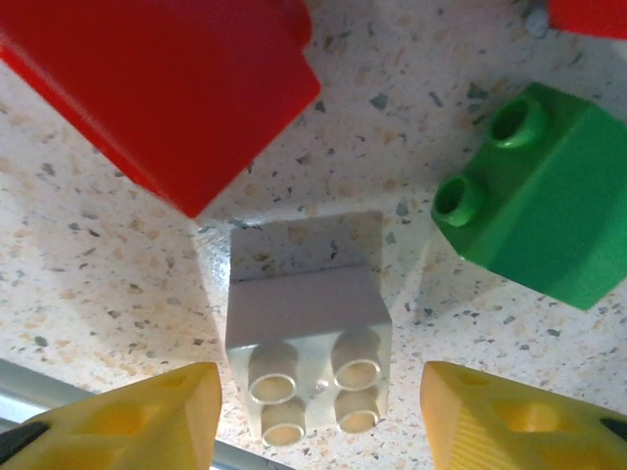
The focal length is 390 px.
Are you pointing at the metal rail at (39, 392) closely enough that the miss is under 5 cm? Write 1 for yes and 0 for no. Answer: 0
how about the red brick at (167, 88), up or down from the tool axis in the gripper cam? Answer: up
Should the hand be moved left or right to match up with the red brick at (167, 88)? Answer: left
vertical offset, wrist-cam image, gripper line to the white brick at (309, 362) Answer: up 1.8 cm
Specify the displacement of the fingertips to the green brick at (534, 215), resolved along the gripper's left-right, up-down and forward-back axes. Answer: right 3.7 cm, up 4.6 cm and back 0.7 cm
